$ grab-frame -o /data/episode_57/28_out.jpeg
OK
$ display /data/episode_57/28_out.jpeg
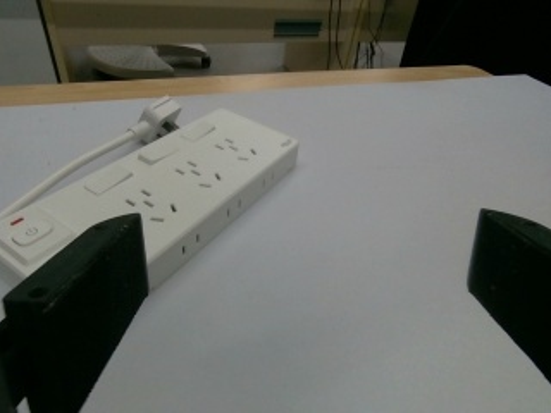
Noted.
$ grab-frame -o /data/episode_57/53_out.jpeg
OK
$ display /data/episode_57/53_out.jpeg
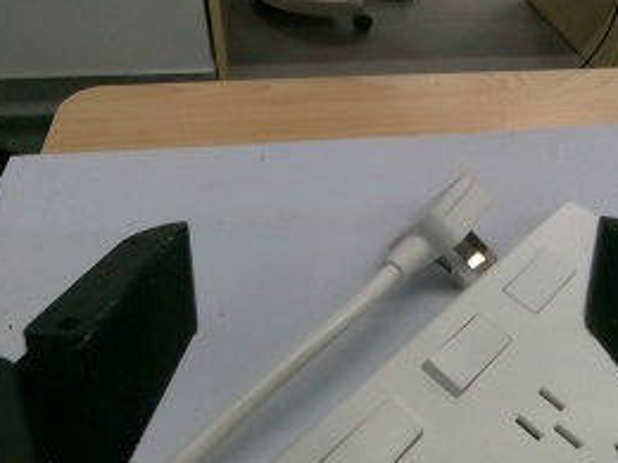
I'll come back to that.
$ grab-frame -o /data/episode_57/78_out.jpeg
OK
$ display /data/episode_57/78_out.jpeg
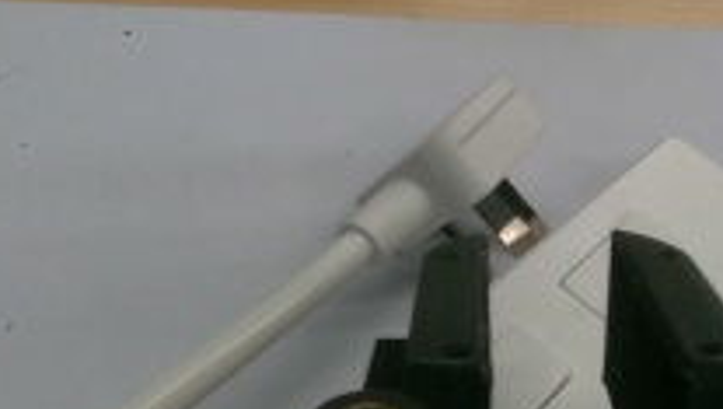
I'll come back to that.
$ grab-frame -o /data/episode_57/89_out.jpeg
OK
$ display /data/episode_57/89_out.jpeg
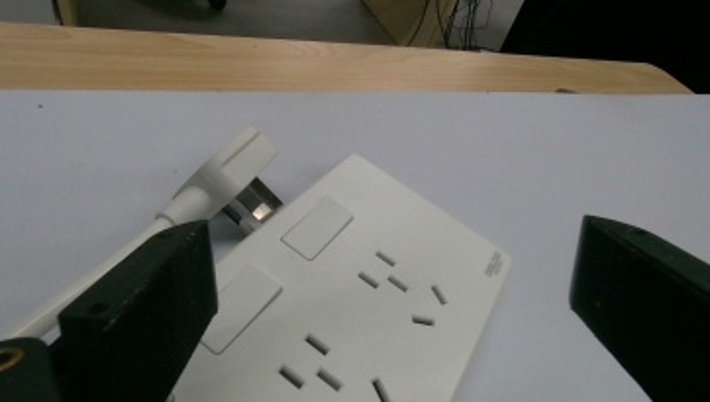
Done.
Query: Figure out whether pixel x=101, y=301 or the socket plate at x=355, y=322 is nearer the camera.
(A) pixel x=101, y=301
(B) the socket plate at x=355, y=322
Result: (A)
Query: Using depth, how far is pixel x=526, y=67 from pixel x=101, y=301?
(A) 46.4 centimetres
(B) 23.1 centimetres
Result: (A)
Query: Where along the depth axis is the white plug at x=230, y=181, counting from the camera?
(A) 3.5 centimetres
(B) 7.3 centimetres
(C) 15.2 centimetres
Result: (C)
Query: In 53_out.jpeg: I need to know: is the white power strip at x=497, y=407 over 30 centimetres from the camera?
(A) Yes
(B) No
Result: (B)
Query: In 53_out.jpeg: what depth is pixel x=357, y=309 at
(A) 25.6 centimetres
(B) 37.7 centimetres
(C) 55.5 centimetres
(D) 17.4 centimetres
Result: (D)
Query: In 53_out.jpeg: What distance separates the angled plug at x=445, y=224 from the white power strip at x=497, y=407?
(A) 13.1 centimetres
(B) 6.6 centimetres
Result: (B)
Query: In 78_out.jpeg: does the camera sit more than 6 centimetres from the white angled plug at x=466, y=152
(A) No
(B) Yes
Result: (B)
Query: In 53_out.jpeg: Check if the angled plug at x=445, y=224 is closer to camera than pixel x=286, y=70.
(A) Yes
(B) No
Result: (A)
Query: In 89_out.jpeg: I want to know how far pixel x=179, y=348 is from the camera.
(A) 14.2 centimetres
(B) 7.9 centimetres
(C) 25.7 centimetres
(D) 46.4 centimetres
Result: (B)
